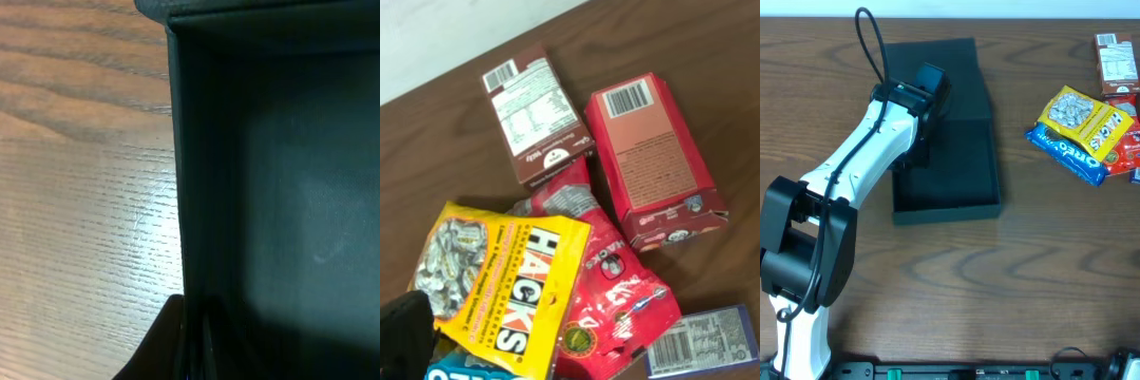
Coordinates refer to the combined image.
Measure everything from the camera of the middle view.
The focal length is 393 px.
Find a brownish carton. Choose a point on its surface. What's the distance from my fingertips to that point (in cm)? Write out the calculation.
Where the fingertips would meet: pixel (615, 321), depth ≈ 9.5 cm
Brownish carton: pixel (536, 115), depth ≈ 37.5 cm
Ahead = object depth - fingertip depth = 37.5 - 9.5 = 28.0 cm
Right of the fingertips ≈ -7.7 cm
Down from the fingertips ≈ -9.5 cm
Distance = sqrt(ahead^2 + right^2 + down^2) = sqrt(28.0^2 + (-7.7)^2 + (-9.5)^2) = 30.6 cm
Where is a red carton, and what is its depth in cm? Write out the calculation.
Location: (649, 161)
Opposite edges: (606, 177), (697, 146)
Apparent span = sqrt((697 - 606)^2 + (177 - 146)^2) = 96 px
Real span ≈ 8.0 cm
Distance = focal length * real span / apparent span = 393 * 8.0 / 96 = 32.8 cm
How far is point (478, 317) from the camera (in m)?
0.281
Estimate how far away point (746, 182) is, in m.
0.330
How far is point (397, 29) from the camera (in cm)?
43.1
